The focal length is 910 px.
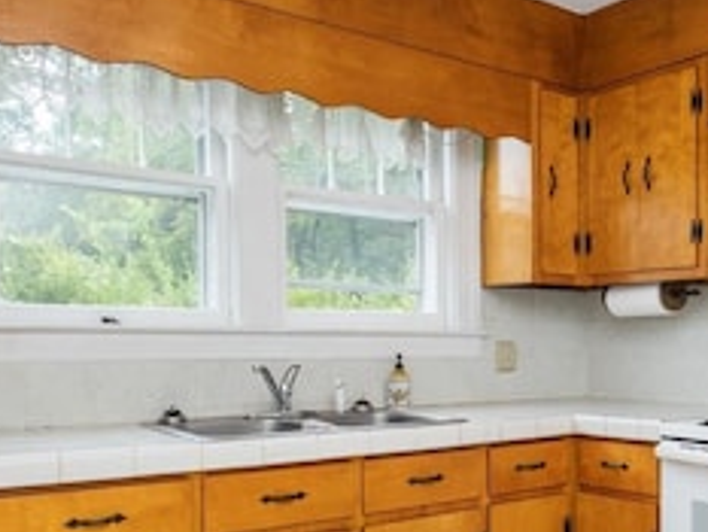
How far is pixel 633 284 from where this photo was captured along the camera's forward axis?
130 inches

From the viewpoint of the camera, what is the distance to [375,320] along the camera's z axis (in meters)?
3.42

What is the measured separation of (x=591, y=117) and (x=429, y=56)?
720 millimetres

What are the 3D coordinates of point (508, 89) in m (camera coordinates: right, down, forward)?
(0.60, -0.66, 3.44)

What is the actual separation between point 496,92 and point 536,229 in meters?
0.52

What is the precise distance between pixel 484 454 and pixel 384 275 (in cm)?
93

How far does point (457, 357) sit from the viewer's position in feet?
11.7

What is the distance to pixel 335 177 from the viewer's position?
135 inches

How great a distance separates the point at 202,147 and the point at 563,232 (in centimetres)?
133

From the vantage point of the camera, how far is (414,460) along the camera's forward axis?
273cm

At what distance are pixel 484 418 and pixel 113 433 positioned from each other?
110 centimetres

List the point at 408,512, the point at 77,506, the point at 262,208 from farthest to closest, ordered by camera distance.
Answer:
the point at 262,208 > the point at 408,512 > the point at 77,506

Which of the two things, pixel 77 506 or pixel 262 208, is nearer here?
pixel 77 506

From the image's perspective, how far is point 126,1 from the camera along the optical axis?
2794 millimetres

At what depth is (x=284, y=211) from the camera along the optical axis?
328cm

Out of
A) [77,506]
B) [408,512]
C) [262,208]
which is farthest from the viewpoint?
[262,208]

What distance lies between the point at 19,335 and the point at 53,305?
148mm

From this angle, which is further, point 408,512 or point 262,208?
point 262,208

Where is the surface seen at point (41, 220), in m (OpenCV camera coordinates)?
(-0.88, -0.12, 2.97)

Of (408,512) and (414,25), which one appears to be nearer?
(408,512)

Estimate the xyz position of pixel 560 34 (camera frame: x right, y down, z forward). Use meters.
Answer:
(0.83, -0.91, 3.59)

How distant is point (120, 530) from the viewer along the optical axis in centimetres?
233

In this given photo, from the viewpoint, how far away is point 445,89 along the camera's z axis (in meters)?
3.29
